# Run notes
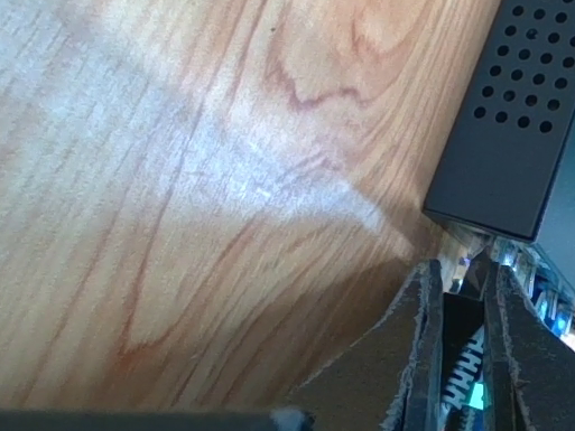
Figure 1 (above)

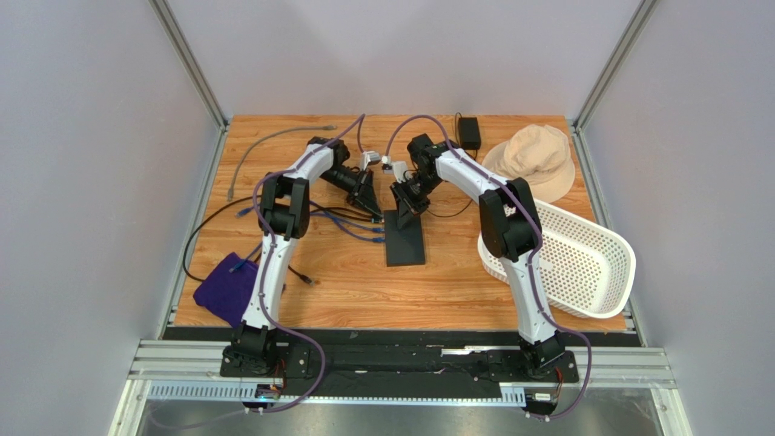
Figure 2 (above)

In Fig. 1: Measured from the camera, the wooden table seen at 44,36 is 76 mm away.
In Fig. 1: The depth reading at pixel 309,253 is 121 mm.
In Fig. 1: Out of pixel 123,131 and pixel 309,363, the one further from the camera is pixel 309,363.
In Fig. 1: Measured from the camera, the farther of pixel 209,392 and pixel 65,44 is pixel 209,392.
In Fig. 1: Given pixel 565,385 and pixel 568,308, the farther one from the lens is pixel 568,308.
